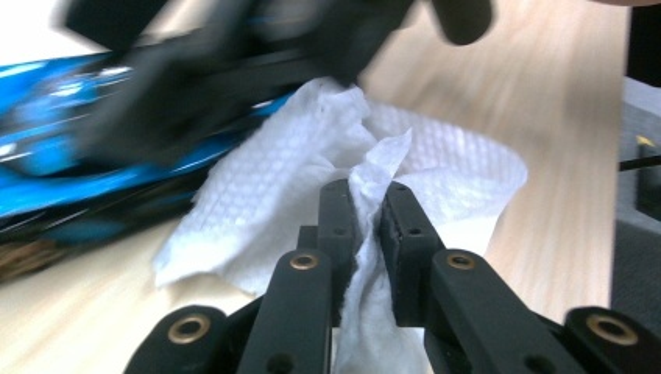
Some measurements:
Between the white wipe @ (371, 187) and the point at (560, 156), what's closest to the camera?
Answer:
white wipe @ (371, 187)
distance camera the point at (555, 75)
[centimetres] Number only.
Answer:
19.0
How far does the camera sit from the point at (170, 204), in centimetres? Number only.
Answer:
10.8
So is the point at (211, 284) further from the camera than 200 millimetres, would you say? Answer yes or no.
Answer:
no
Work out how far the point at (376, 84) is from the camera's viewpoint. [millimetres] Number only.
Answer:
164
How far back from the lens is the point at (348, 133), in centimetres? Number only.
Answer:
9.7
